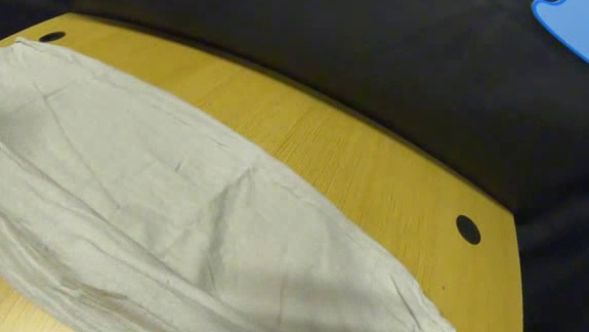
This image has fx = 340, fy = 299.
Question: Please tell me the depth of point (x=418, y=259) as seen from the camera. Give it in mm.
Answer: Approximately 331 mm.

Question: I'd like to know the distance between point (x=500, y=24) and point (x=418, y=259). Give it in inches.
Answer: I get 12.2 in.

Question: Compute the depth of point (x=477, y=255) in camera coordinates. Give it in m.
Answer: Around 0.376 m.

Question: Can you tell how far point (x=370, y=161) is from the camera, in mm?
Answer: Estimated at 412 mm.

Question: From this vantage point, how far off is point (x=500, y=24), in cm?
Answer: Roughly 25.5 cm.

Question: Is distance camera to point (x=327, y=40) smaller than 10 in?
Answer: no

